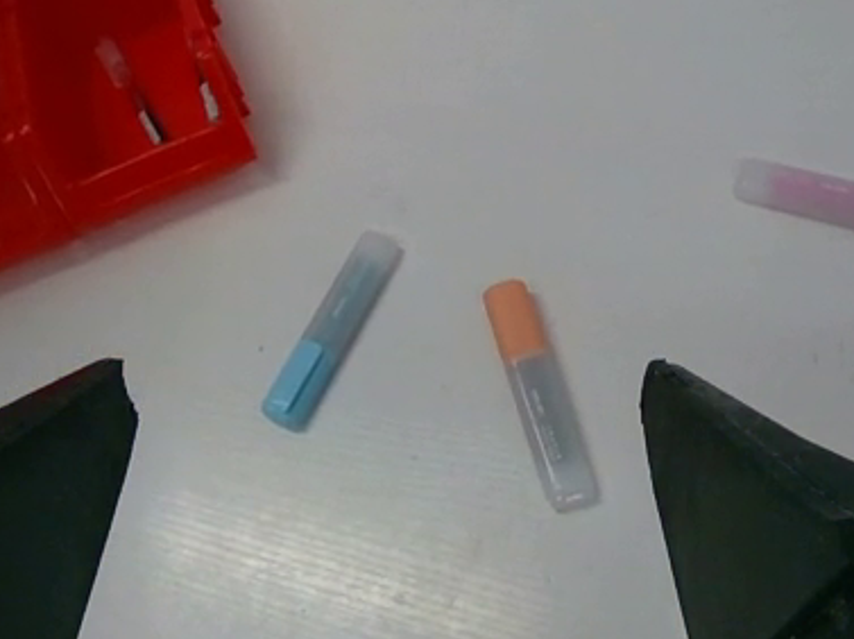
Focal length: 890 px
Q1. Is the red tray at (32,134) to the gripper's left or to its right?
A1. left

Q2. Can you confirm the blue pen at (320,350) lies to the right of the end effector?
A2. no

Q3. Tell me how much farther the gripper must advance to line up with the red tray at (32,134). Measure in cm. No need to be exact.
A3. approximately 30 cm

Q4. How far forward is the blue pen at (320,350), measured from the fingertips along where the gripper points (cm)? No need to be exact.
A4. approximately 19 cm

